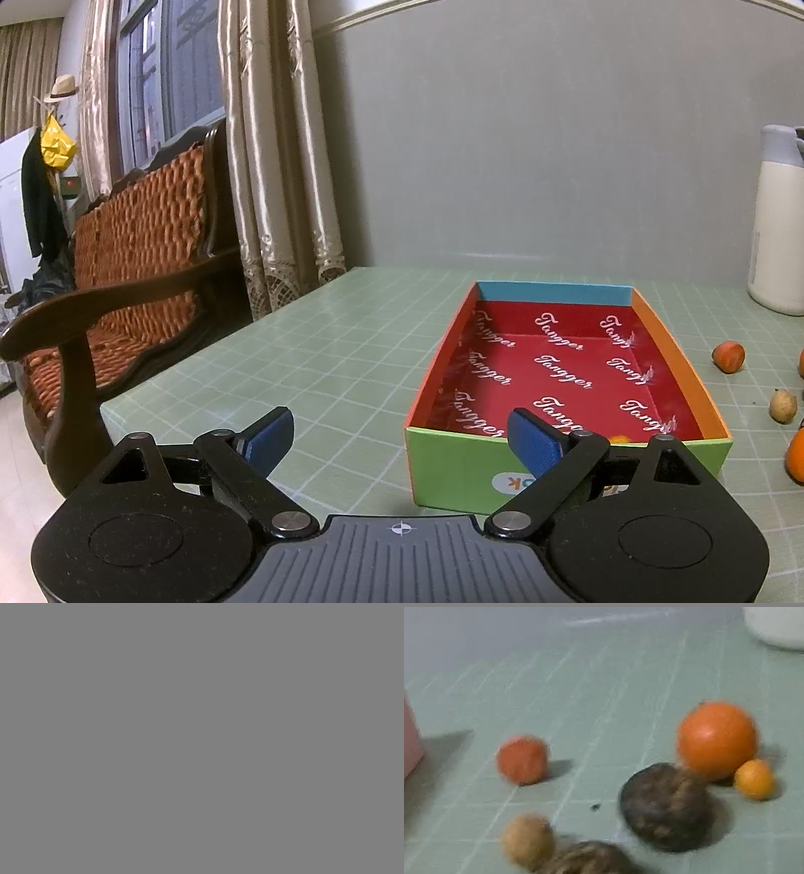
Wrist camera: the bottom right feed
Operator: Planning a pinch grasp on the reddish fruit at pixel (523, 758): how wide is it in centimetres? Leave out the unit.
Robot: 3.2
Operator: distance from camera to the reddish fruit at pixel (523, 758) in centimetres? Leave out the unit.
Robot: 31.5
